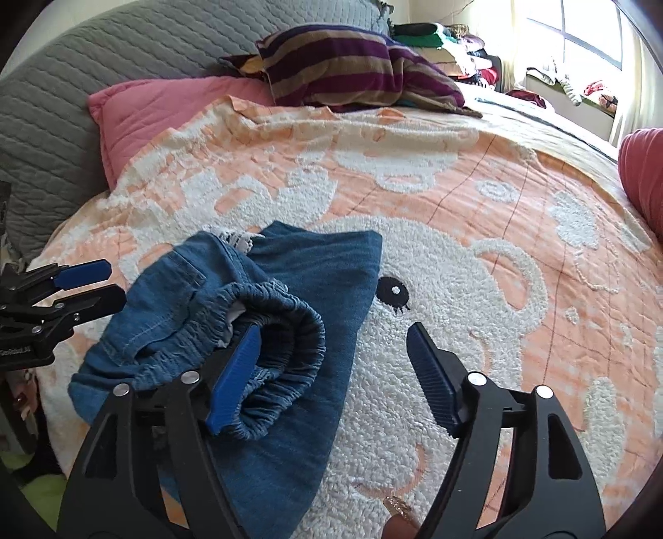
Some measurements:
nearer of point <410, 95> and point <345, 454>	Point <345, 454>
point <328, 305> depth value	6.3 inches
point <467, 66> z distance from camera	43.2 inches
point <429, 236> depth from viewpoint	9.2 inches
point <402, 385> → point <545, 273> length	7.4 inches
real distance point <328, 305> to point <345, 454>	3.7 inches
